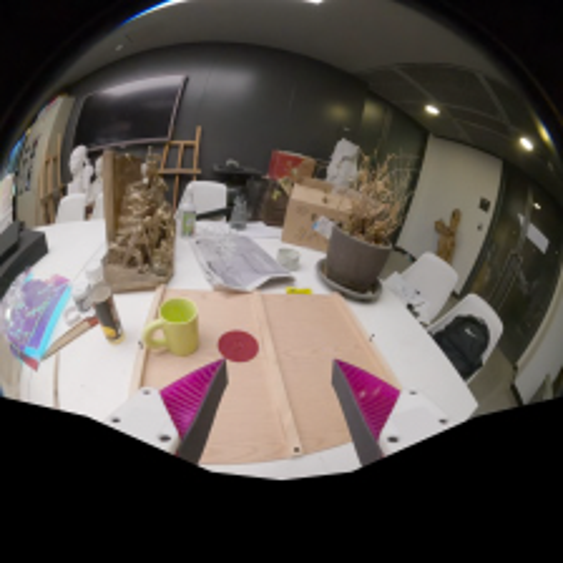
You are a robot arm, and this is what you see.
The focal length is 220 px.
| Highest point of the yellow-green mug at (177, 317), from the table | 97 mm. |
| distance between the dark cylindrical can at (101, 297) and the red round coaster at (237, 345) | 307 mm. |
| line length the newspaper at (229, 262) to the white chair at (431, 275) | 1377 mm. |
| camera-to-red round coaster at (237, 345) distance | 460 mm. |
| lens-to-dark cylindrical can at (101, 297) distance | 302 mm. |
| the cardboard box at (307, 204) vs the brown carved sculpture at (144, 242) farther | The cardboard box. |
